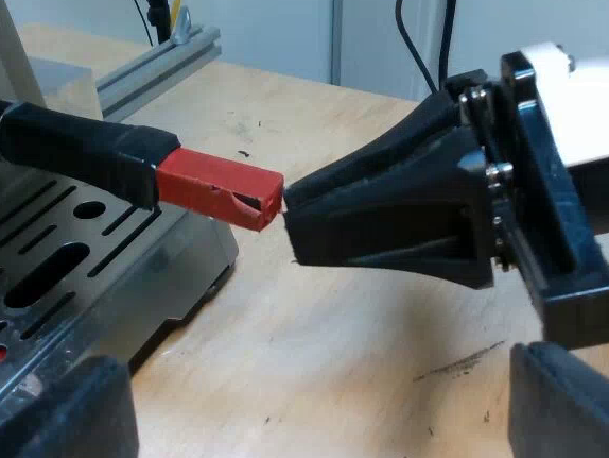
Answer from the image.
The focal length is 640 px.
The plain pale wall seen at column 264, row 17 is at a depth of 134.9cm.
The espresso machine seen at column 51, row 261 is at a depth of 35.8cm.
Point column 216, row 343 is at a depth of 38.1cm.
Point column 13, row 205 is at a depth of 39.8cm.
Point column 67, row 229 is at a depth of 37.9cm.
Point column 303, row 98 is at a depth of 64.7cm.
